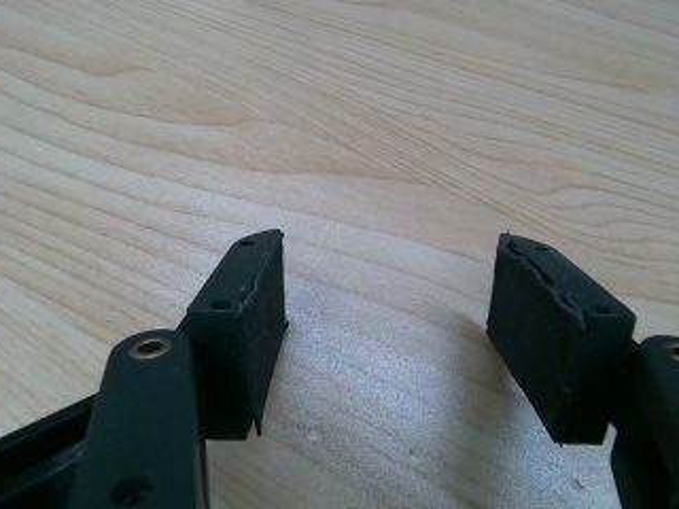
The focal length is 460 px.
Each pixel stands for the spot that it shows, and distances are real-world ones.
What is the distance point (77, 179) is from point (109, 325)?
2.02 inches

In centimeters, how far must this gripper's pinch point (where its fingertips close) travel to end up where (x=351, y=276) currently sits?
1.0

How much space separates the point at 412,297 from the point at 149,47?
14.0 centimetres

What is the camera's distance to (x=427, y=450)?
0.09 meters

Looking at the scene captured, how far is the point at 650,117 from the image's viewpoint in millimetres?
164

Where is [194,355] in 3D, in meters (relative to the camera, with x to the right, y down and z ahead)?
(-0.022, 0.015, 0.069)

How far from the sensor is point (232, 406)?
2.83 inches

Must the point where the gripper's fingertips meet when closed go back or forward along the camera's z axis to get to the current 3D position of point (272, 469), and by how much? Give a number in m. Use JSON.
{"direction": "back", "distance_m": 0.022}

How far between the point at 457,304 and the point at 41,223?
110 mm

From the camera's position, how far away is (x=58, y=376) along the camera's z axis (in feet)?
0.33

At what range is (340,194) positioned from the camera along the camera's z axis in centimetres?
13.5

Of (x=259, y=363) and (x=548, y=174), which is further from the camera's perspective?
(x=548, y=174)

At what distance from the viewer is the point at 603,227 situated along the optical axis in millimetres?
131

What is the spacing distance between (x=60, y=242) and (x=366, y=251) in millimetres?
79

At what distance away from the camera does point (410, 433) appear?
0.312ft

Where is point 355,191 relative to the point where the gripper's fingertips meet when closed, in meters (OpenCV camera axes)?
(-0.007, -0.025, 0.023)

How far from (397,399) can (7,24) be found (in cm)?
20.2

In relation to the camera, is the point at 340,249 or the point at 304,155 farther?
the point at 304,155

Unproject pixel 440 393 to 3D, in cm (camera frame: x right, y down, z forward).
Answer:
(2.2, 3.0, 10.0)

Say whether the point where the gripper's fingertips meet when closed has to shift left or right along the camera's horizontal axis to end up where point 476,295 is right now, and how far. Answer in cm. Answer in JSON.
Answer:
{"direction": "right", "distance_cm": 2.3}

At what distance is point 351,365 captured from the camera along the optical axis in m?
0.10

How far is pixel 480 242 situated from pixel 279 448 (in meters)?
0.07

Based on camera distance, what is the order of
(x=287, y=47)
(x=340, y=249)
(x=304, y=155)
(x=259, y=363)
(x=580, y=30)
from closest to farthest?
(x=259, y=363) < (x=340, y=249) < (x=304, y=155) < (x=287, y=47) < (x=580, y=30)

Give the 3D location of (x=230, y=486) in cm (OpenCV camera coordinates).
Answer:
(-2.1, 4.4, 8.8)

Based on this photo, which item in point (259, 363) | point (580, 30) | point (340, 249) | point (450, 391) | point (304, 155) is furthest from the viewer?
point (580, 30)

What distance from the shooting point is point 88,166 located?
5.37 inches

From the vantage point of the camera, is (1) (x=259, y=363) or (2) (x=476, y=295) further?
(2) (x=476, y=295)
